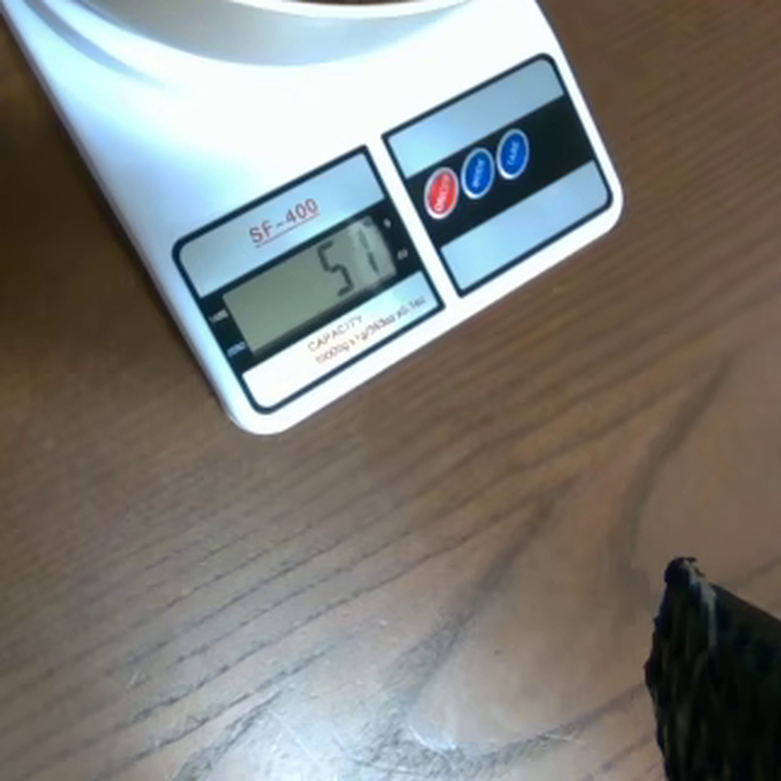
Specify the displacement of the fingertips to the scale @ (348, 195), resolved along the gripper's left-right, up-down and forward-back axes.
Answer: 18 mm right; 10 mm up; 157 mm forward.
Compute the distance between the fingertips and the display.
[1] 147 mm
[2] 246 mm
[3] 88 mm
Answer: 1
